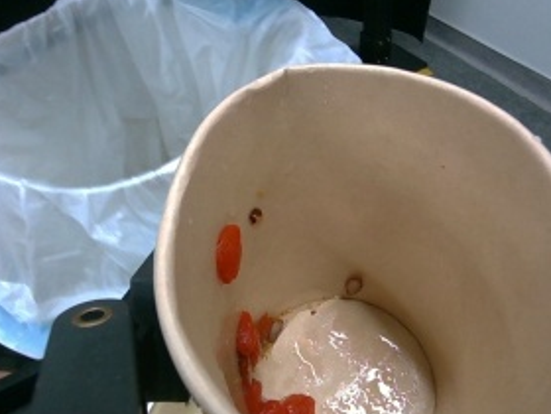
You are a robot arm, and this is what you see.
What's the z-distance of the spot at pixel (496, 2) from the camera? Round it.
The camera sees the spot at pixel (496, 2) at a depth of 145 centimetres.
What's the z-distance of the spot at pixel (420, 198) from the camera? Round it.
The camera sees the spot at pixel (420, 198) at a depth of 11 centimetres.
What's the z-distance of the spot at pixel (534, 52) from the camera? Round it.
The camera sees the spot at pixel (534, 52) at a depth of 141 centimetres.
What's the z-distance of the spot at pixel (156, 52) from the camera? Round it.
The camera sees the spot at pixel (156, 52) at a depth of 35 centimetres.
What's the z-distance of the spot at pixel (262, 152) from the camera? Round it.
The camera sees the spot at pixel (262, 152) at a depth of 10 centimetres.
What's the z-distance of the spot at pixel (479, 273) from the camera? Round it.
The camera sees the spot at pixel (479, 273) at a depth of 10 centimetres.
